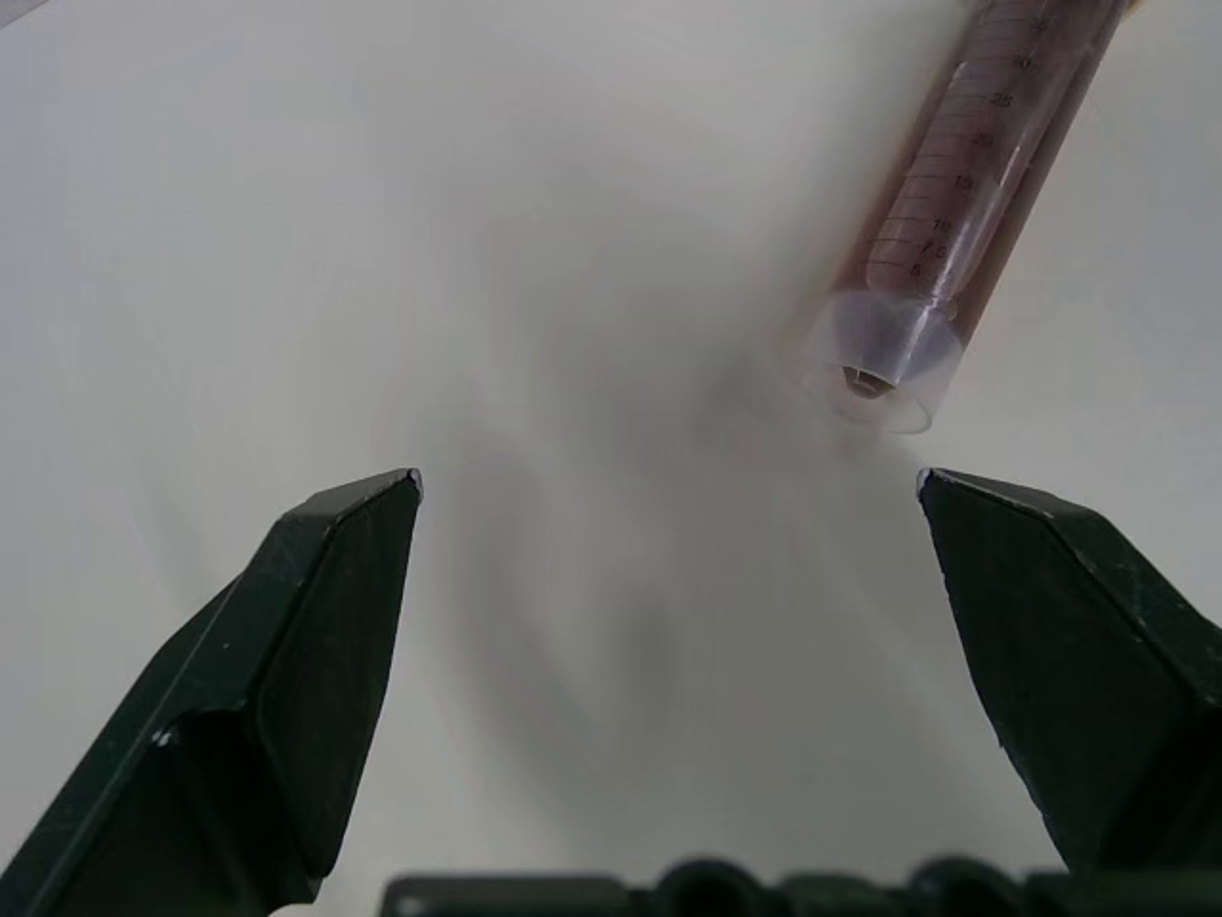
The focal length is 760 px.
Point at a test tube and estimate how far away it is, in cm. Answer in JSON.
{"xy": [875, 352], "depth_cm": 13.8}
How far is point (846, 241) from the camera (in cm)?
16.1
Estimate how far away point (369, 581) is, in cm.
8.1
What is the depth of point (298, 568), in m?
0.068
